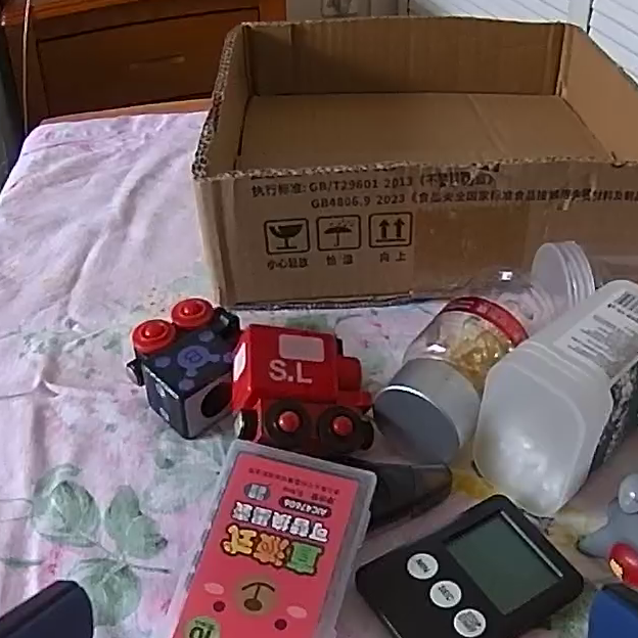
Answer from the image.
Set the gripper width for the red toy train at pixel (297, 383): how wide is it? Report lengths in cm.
Around 5.4 cm
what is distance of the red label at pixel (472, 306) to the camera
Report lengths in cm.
Around 30.7 cm
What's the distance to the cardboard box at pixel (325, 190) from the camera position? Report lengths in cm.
Around 32.8 cm
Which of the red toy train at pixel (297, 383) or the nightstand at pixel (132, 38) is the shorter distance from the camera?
The red toy train
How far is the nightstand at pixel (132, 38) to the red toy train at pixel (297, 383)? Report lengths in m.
Around 1.065 m
